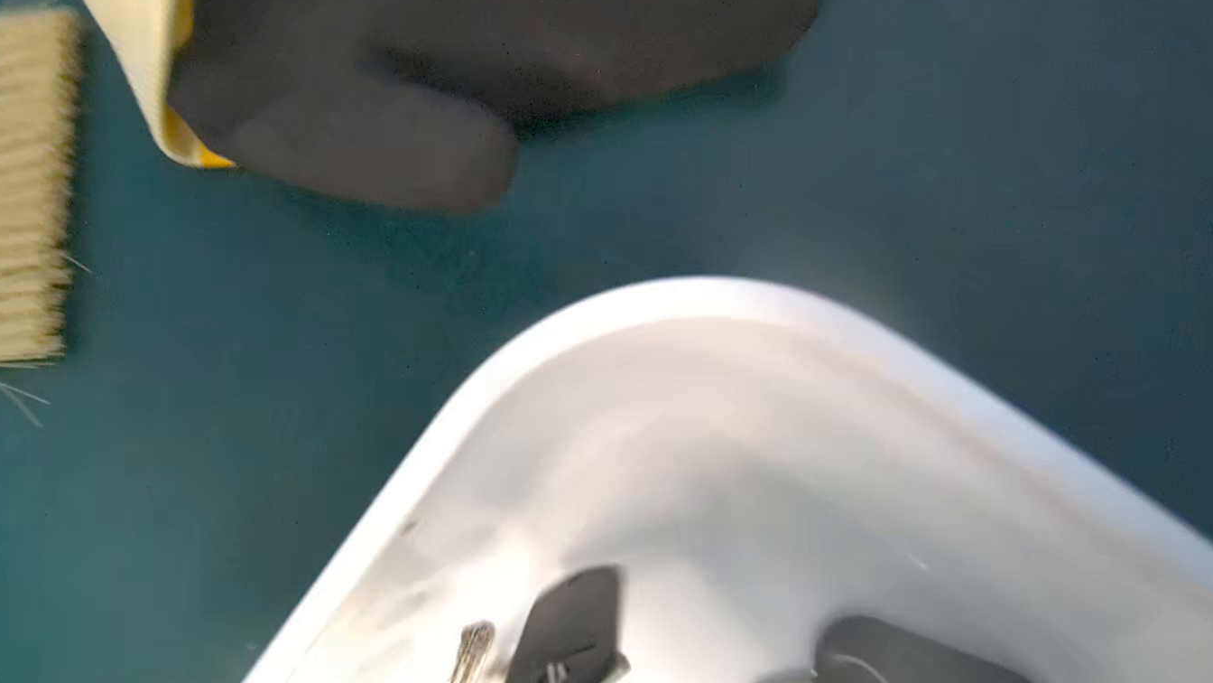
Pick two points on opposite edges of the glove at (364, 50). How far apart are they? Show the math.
Physical size ≈ 16.1 cm
Edge pixels: (116, 50), (787, 50)
Apparent size = 787 - 116 = 671 px
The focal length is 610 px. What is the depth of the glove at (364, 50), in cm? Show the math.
Distance from the camera = focal length * physical size / apparent size = 610 * 16.1 / 671 = 14.6 cm
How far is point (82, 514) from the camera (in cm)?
17.5
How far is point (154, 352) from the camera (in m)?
0.177
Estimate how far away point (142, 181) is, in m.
0.184
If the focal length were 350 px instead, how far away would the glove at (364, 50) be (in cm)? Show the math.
Distance from the camera = focal length * physical size / apparent size = 350 * 16.1 / 671 = 8.4 cm
